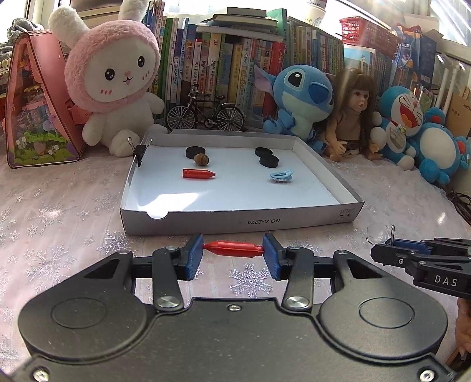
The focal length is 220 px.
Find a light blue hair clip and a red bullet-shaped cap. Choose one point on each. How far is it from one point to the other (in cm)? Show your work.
Light blue hair clip: at (280, 176), depth ≈ 33.2 cm
Red bullet-shaped cap: at (197, 173), depth ≈ 30.8 cm
Difference across the image ≈ 12.3 cm
Depth difference = 33.2 - 30.8 = 2.4 cm
Total distance = √(difference across the image² + depth difference²) = √(12.3² + 2.4²) = 12.5 cm
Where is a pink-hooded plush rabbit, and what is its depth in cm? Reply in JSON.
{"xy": [113, 79], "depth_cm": 25.6}
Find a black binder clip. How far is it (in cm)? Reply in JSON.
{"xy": [140, 153], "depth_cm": 28.7}
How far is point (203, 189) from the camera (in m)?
0.29
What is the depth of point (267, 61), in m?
0.47
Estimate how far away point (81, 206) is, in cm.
22.6
